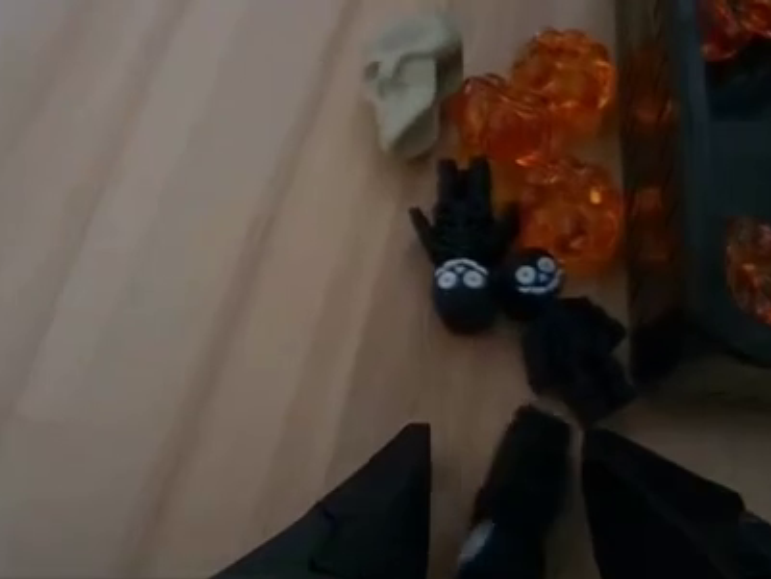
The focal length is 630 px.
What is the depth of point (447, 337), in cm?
11.6
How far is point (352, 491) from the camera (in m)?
0.08
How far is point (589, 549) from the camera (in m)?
0.11
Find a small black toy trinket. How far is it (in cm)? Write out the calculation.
Pixel: (514, 504)
Edges: (476, 500), (554, 519)
Size in pixels = √((554 − 476)² + (519 − 500)²) = 80 px
Real size ≈ 1.3 cm
Distance from the camera = focal length × real size / size in pixels = 630 × 1.3 / 80 = 10.2 cm
